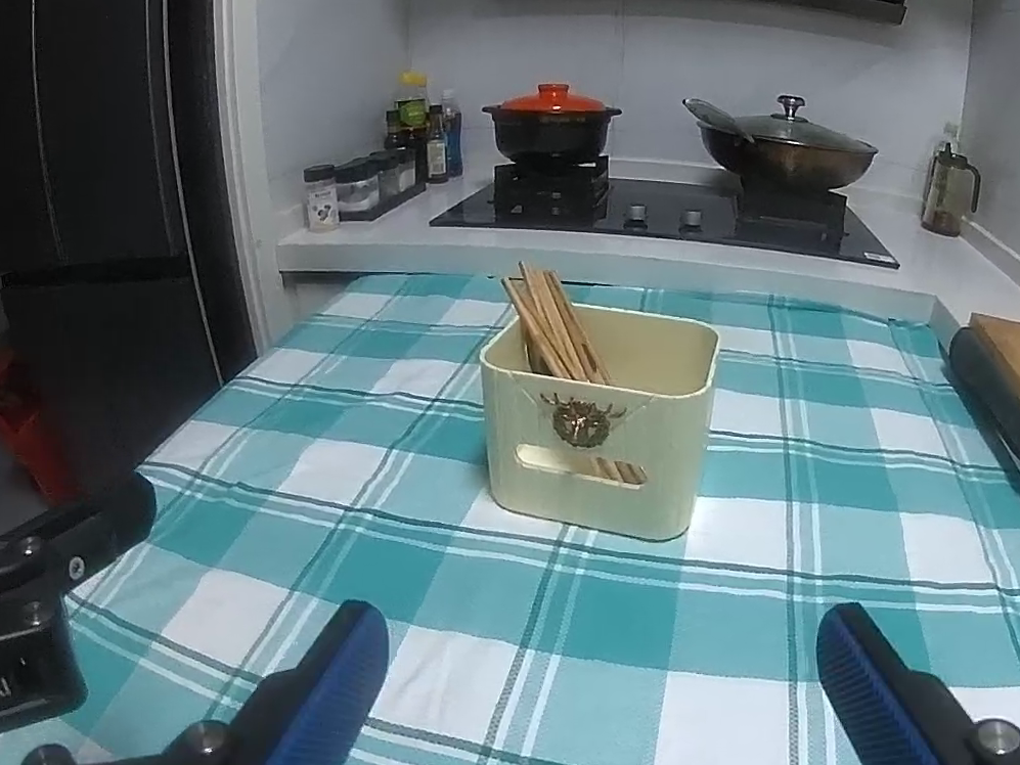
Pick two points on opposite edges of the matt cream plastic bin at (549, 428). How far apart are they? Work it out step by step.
Actual span ~ 15.5 cm
Edge pixels: (484, 402), (707, 435)
Apparent span = sqrt((707 - 484)**2 + (435 - 402)**2) = 225 px
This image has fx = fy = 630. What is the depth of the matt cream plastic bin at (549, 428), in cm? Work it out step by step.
Depth = focal length * actual span / apparent span = 630 * 15.5 / 225 = 43.4 cm
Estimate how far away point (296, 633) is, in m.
0.368
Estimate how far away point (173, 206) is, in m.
0.828
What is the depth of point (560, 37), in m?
1.167
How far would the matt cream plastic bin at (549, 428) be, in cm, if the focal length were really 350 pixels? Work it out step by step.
Depth = focal length * actual span / apparent span = 350 * 15.5 / 225 = 24.1 cm
